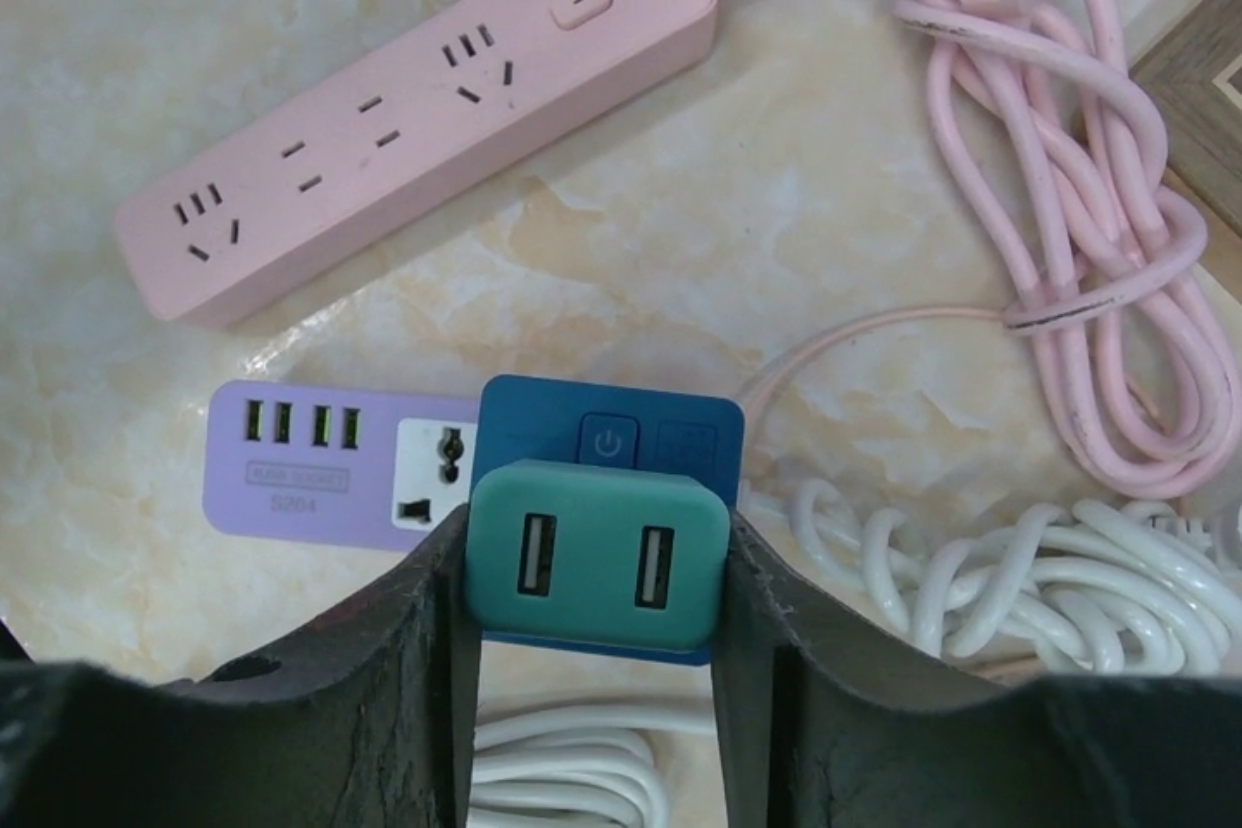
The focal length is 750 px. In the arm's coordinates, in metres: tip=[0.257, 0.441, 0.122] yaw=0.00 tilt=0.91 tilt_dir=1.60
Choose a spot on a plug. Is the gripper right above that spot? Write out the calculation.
Plug: at (597, 518)
Spot straight below the gripper: (601, 521)
Error right in the picture ≈ 0.001 m
Error up in the picture ≈ 0.004 m
Picture right, in the arm's axes = (cos(yaw), sin(yaw)) = (cos(0.00), sin(0.00)) = (1.000, 0.000)
Picture up, in the arm's axes = (-sin(yaw), cos(yaw)) = (0.000, 1.000)
Move = error right × picture right + error up × picture up = 0.001 × (1.000, 0.000) + 0.004 × (0.000, 1.000) = (0.001, 0.004) m
New position = tip + move = (0.257, 0.441) + (0.001, 0.004) = (0.258, 0.445) m
Length of the move = √(0.001² + 0.004²) = 0.004 m
Lined up (within 0.02 m)? 0.004 < 0.02, so yes
